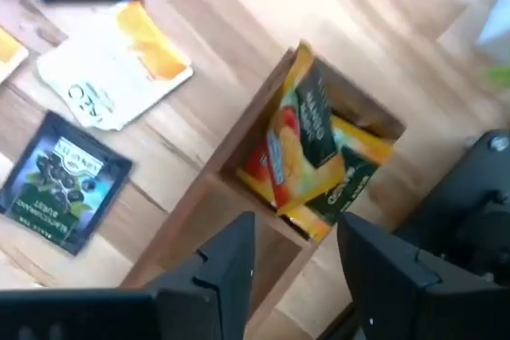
(1) Determine the left-right offset of the dark sachet at column 69, row 175 from the fingertips.
Solution: Left 5.8 inches.
(2) How far forward, along the gripper's axis, is the dark sachet at column 69, row 175 from the tips of the jaws?
Solution: Approx. 3.7 inches.
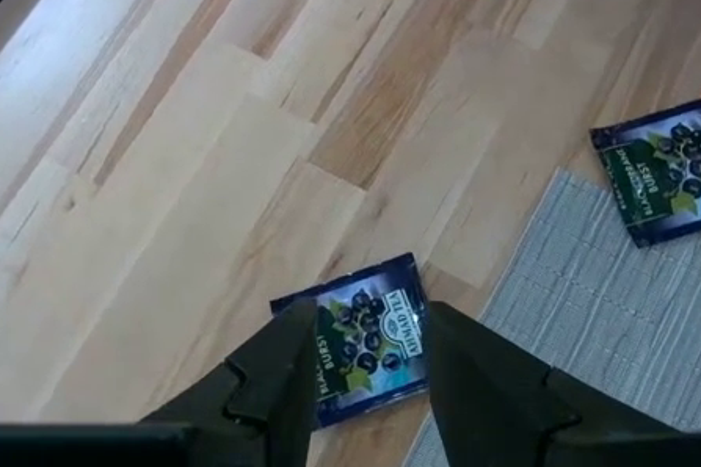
(3) Determine the left-right offset of the dark sachet at column 693, row 179 from the fingertips.
Solution: Right 6.6 inches.
(4) How far forward, along the gripper's axis, is the dark sachet at column 693, row 179 from the tips of the jaws?
Solution: Approx. 5.8 inches.
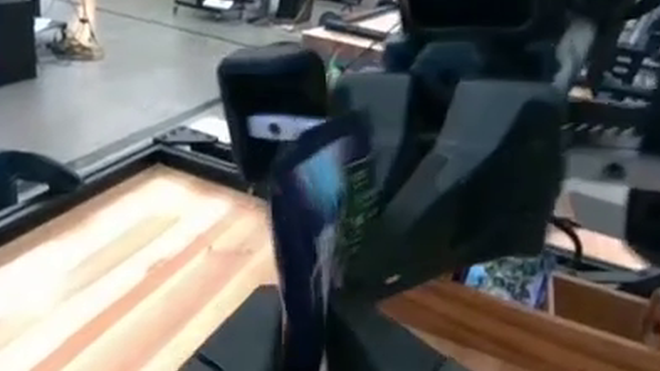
(5) Determine the left-right offset of the wooden tray at column 603, row 341 from the fingertips.
Solution: Right 9.4 inches.
(6) How far forward, along the gripper's axis, is the wooden tray at column 603, row 341 from the tips of the jaws?
Solution: Approx. 9.6 inches.
